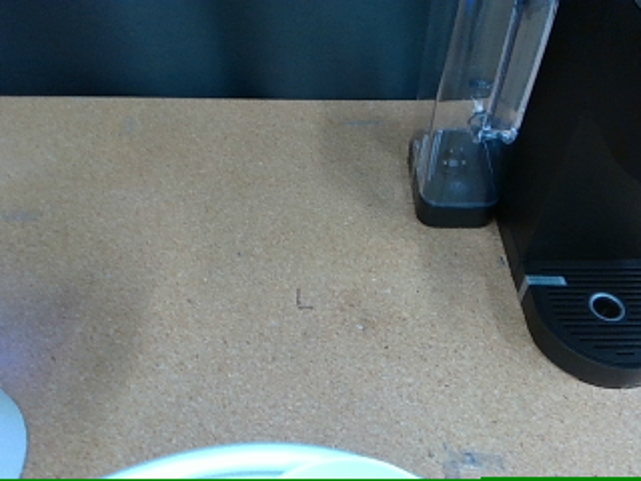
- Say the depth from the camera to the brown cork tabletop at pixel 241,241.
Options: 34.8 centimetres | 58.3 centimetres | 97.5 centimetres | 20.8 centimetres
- 58.3 centimetres
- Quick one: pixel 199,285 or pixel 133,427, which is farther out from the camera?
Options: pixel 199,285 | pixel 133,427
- pixel 199,285
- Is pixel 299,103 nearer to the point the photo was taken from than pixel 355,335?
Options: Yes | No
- No
